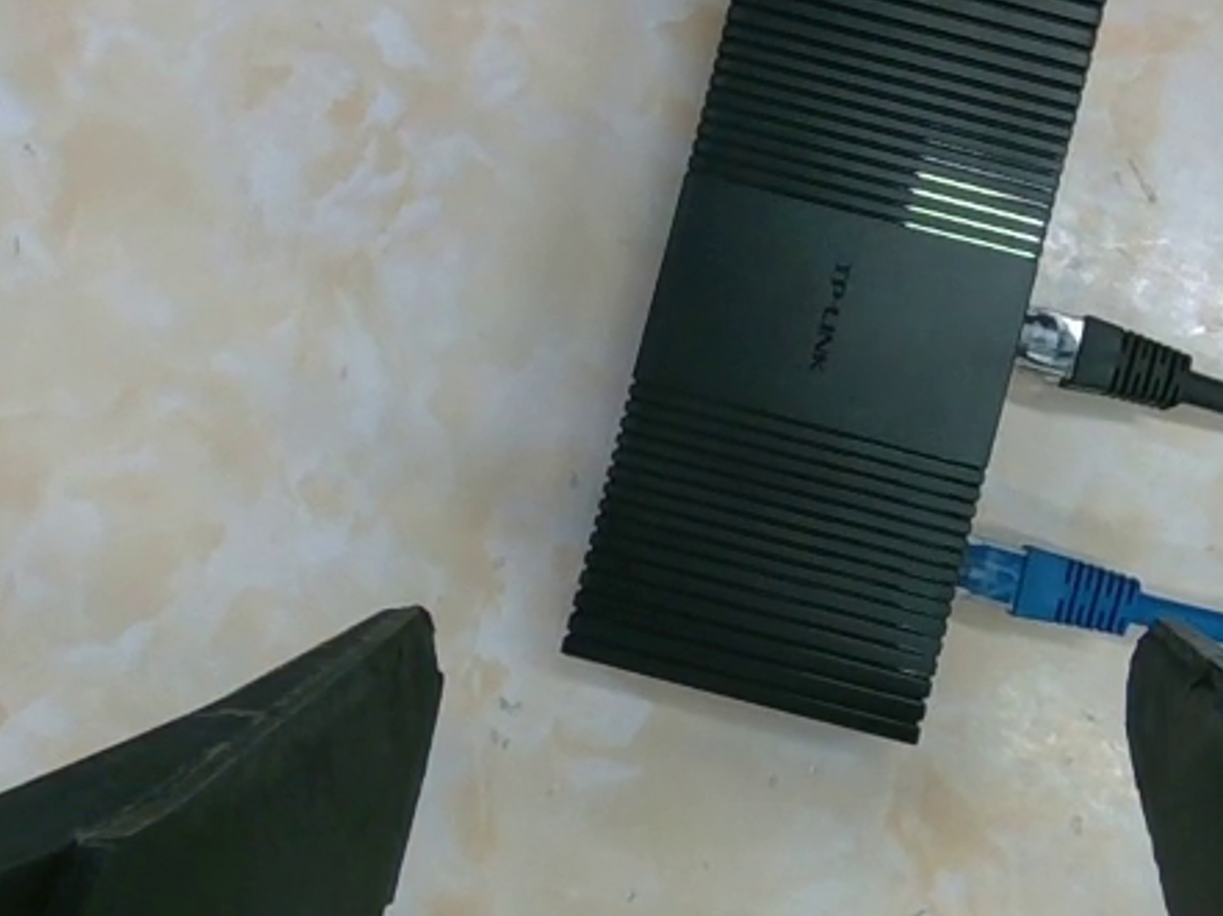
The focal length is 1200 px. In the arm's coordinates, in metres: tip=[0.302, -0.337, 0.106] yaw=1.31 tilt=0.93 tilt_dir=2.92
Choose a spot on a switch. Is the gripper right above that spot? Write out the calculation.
Switch: at (834, 316)
Where the gripper would land: (786, 626)
Error right in the picture ≈ 0.008 m
Error up in the picture ≈ 0.054 m
Picture right, in the arm's axes = (cos(yaw), sin(yaw)) = (cos(1.31), sin(1.31)) = (0.258, 0.966)
Picture up, in the arm's axes = (-sin(yaw), cos(yaw)) = (-0.966, 0.258)
Move = error right × picture right + error up × picture up = 0.008 × (0.258, 0.966) + 0.054 × (-0.966, 0.258) = (-0.050, 0.022) m
Goal = tip + move = (0.302, -0.337) + (-0.050, 0.022) = (0.252, -0.315) m
Distance to move = √((-0.050)² + 0.022²) = 0.055 m
Lined up (within 0.02 m)? 0.055 ≥ 0.02, so no
